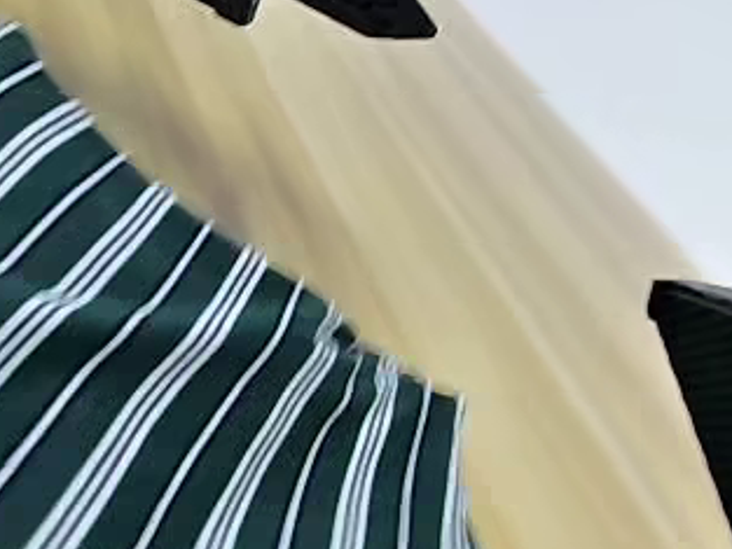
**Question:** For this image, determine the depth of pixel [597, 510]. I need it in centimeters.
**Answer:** Approximately 36.1 centimeters

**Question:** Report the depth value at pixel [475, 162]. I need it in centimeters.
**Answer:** Approximately 59.8 centimeters

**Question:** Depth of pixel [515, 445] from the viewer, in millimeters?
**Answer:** Approximately 349 millimeters

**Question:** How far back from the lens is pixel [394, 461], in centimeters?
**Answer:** Approximately 26.4 centimeters

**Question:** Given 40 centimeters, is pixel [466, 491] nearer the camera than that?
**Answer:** Yes

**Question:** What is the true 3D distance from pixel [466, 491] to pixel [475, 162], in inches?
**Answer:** Approximately 14.1 inches

